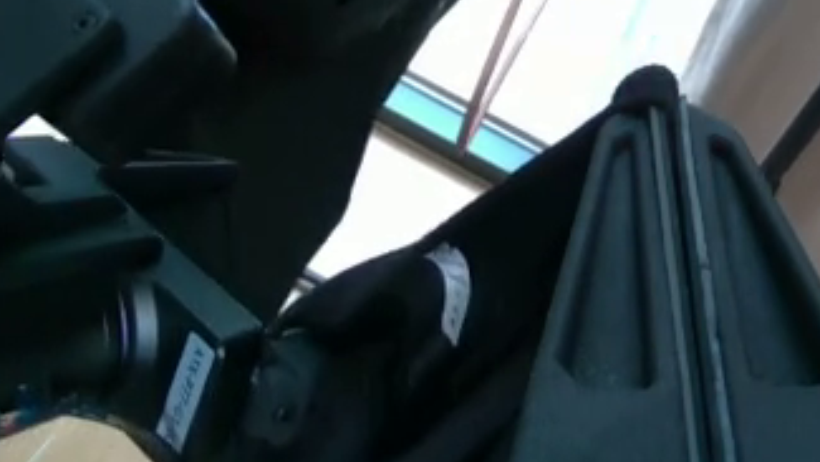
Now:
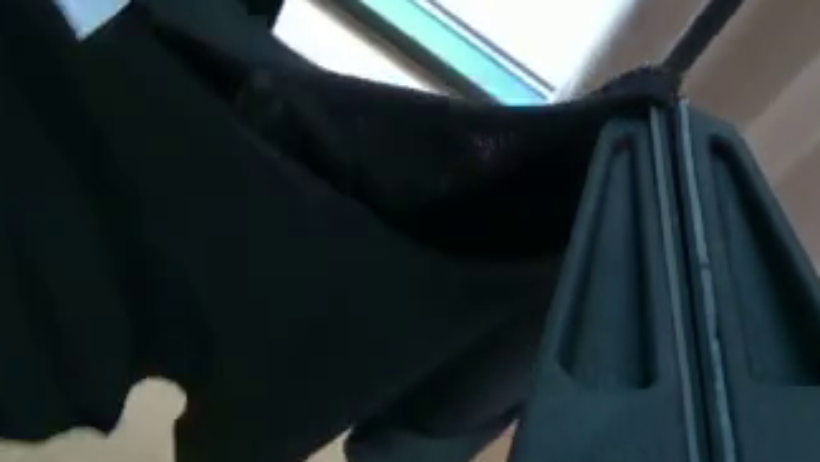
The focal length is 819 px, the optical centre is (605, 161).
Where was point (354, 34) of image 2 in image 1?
[414, 155]
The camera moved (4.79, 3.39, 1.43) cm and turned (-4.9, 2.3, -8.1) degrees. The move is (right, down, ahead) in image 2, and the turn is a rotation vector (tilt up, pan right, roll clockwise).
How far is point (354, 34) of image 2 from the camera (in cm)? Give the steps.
Same point in image 1: (414, 155)
Lens distortion: small
Without the rotation = (414, 155) rotated by (4.9, -2.3, 8.1) degrees = (386, 55)
Shift in x = 386 − 354 = 32 px
Pixels from centre = 386 − 605 = -219 px
Depth = (focal length × move right − pixels from centre × move ahead) ÷ shift = (819 × 4.79 − (-219) × 1.43) ÷ 32 = (3923.01 − (-313.17)) ÷ 32 = 4236.18 ÷ 32 = 132.4 cm
